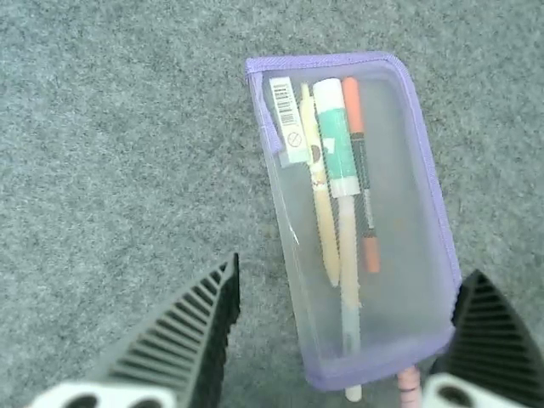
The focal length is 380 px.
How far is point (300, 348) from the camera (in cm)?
26.5
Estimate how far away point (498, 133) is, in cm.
31.0
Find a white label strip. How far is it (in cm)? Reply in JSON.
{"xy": [289, 127], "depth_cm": 26.9}
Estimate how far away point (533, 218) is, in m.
0.32
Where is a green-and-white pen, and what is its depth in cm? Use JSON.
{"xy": [337, 144], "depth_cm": 27.4}
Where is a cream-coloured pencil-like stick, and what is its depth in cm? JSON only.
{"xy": [322, 217], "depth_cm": 27.2}
